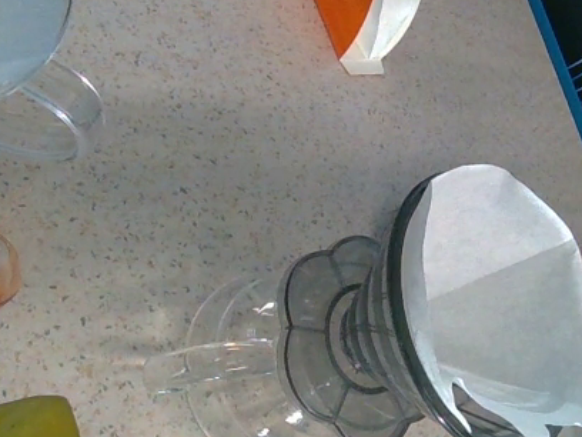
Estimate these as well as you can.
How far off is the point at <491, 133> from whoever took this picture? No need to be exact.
57 centimeters

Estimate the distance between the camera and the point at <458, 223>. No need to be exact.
21 centimeters

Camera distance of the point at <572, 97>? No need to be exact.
74 centimeters

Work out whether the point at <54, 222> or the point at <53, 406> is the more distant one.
The point at <54, 222>

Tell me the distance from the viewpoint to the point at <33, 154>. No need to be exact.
30 centimeters

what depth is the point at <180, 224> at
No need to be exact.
33 centimeters

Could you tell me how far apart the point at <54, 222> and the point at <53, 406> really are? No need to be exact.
22 centimeters

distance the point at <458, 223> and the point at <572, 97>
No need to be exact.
65 centimeters

